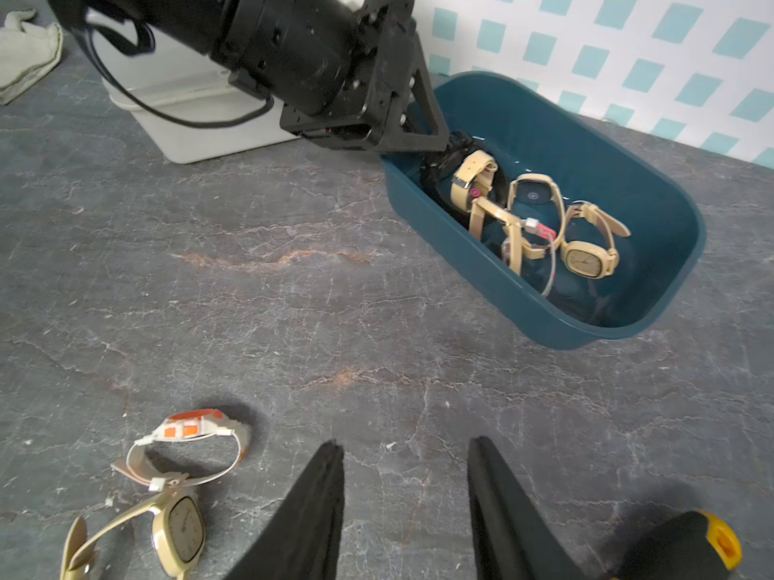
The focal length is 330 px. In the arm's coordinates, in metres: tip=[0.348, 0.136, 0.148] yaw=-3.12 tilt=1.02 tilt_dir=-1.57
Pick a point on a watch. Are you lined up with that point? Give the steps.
Watch: pixel (192, 426)
Going straight down, the gripper lands at: (395, 483)
Error right in the picture ≈ -0.121 m
Error up in the picture ≈ 0.025 m
Picture right, in the arm's axes = (cos(yaw), sin(yaw)) = (cos(-3.12), sin(-3.12)) = (-1.000, -0.022)
Picture up, in the arm's axes = (-sin(yaw), cos(yaw)) = (0.022, -1.000)
Move = error right × picture right + error up × picture up = -0.121 × (-1.000, -0.022) + 0.025 × (0.022, -1.000) = (0.122, -0.022) m
Target = tip + move = (0.348, 0.136) + (0.122, -0.022) = (0.470, 0.114) m
Length of the move = √(0.122² + (-0.022)²) = 0.124 m
Lined up (within 0.02 m)? 0.124 ≥ 0.02, so no
